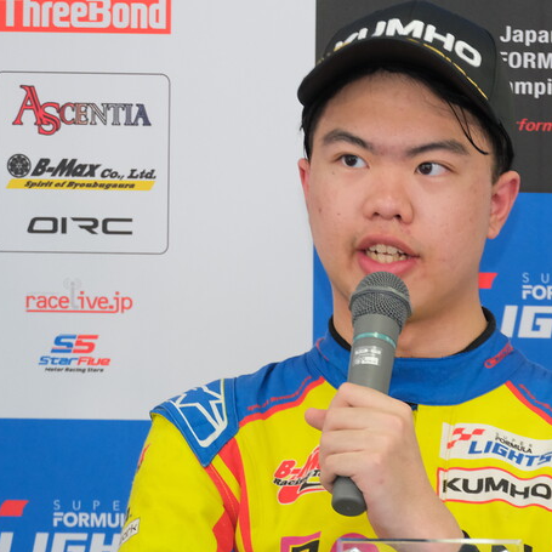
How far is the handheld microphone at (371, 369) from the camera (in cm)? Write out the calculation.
Edge pixels: (383, 272), (360, 515)
Real span parallel to the image plane: about 20.1 cm
Span in the image = sqrt((383 - 360)^2 + (515 - 272)^2) = 244 px
Focal length: about 4640 px
Depth = focal length * real span / span in the image = 4640 * 20.1 / 244 = 382.2 cm
